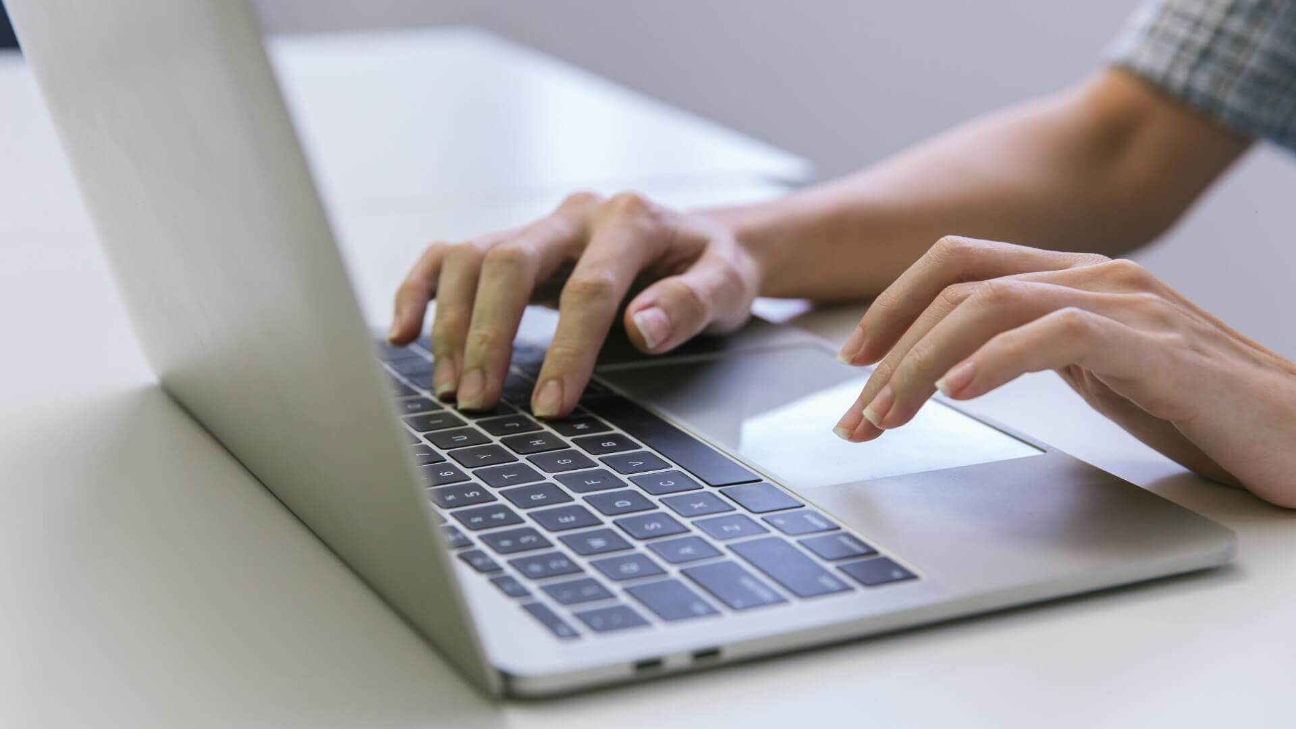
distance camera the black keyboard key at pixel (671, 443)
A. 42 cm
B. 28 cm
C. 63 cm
C
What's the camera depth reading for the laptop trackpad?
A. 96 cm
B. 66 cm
B
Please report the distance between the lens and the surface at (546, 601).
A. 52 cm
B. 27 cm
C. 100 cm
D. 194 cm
A
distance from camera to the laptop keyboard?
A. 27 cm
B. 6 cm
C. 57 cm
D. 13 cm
C
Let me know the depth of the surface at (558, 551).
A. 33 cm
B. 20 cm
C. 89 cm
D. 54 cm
D
